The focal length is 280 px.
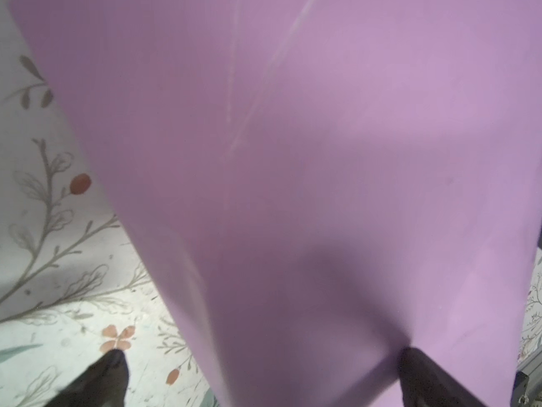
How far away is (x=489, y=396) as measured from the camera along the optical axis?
0.138 metres

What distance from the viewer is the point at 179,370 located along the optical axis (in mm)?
141

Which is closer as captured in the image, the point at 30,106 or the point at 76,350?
the point at 30,106

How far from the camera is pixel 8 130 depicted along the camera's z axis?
0.297 feet

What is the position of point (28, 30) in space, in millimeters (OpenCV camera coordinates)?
(-77, -52, 88)

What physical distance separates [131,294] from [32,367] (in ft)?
0.140

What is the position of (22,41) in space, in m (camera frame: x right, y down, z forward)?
(-0.079, -0.048, 0.088)

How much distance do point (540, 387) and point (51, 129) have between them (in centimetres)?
77.0

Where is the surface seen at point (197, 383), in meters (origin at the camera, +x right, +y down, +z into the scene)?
(-0.039, 0.089, 0.147)

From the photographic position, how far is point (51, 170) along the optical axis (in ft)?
0.321

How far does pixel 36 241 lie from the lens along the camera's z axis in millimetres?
100

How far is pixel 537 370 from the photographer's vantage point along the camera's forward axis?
48.0 cm

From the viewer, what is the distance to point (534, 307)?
39.9 cm

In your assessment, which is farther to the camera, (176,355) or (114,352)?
(176,355)

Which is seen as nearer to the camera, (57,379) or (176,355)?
(57,379)

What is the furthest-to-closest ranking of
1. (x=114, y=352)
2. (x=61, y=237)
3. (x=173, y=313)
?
(x=173, y=313)
(x=61, y=237)
(x=114, y=352)

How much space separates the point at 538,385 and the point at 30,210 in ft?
2.463

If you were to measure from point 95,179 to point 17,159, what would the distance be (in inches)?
0.91

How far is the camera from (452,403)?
76 mm

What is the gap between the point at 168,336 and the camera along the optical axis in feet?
0.438

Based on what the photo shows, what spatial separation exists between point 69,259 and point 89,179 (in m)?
0.030

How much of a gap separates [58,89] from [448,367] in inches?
7.20

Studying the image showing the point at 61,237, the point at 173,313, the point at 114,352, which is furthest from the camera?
the point at 173,313
